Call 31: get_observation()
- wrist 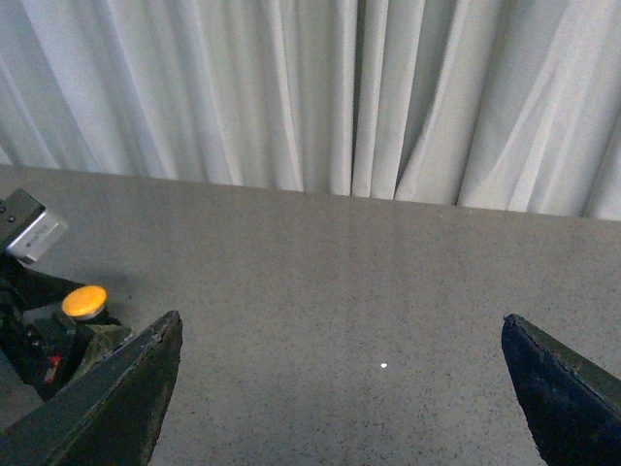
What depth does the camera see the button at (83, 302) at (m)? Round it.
0.35 meters

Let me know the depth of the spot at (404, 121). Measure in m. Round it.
0.58 meters

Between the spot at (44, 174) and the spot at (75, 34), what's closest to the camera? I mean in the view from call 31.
the spot at (75, 34)

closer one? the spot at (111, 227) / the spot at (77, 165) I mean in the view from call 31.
the spot at (111, 227)

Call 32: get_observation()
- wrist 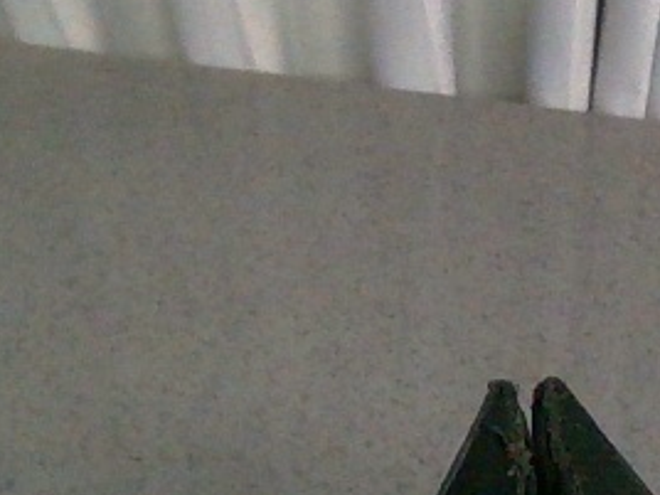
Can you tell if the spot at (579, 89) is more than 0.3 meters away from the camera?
yes

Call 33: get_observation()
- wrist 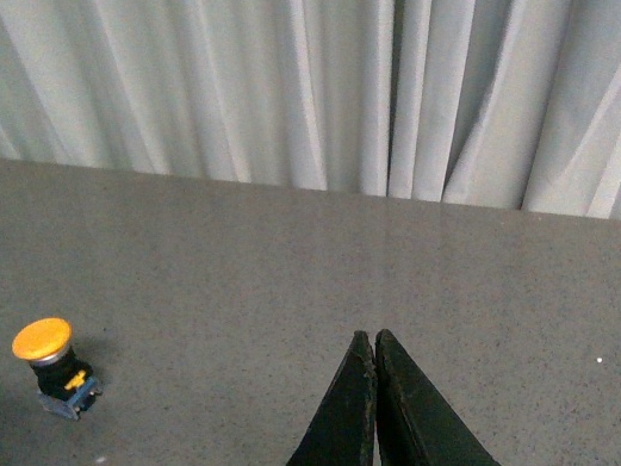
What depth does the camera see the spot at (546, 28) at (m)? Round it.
0.49 meters

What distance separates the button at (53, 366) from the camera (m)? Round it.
0.35 meters

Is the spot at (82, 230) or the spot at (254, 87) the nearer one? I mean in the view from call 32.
the spot at (82, 230)

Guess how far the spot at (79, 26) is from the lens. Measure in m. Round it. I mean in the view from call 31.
0.66 meters

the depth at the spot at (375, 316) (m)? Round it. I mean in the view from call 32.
0.46 meters

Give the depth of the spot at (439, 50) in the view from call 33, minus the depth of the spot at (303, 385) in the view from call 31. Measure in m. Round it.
0.16 meters

